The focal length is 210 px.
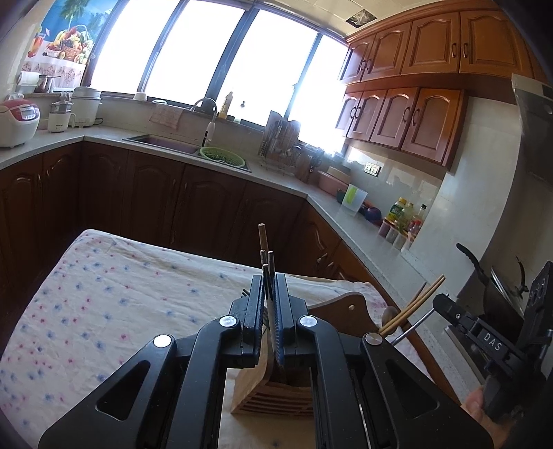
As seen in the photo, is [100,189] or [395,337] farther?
[100,189]

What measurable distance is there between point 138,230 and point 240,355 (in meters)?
1.349

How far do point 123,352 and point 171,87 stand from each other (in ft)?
6.289

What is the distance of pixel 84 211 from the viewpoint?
1024mm

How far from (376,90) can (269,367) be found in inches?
64.03

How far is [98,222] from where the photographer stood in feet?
3.546

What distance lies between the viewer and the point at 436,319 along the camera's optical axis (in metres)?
0.428

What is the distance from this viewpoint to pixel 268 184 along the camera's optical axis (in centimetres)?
117.6

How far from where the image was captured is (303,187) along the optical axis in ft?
4.584

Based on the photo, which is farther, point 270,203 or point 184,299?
point 270,203

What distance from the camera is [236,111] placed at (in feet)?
4.985

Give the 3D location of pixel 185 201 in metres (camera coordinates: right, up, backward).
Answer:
(-0.455, 0.141, -1.142)

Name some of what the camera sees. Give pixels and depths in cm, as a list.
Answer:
- wooden utensil holder [273, 390]: 14.3 cm
- cloth-covered table [104, 294]: 25.4 cm

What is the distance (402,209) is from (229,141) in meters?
1.284

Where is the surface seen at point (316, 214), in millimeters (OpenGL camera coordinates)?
(260, 63, -1092)

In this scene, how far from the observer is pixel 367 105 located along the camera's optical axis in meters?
1.223

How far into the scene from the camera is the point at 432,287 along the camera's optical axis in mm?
174

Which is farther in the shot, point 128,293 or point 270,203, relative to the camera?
point 270,203
